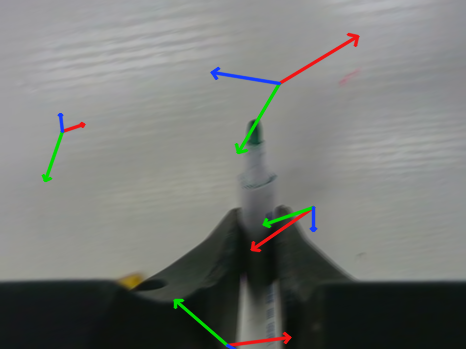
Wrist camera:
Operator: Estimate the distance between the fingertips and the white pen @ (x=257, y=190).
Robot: 3.1 centimetres
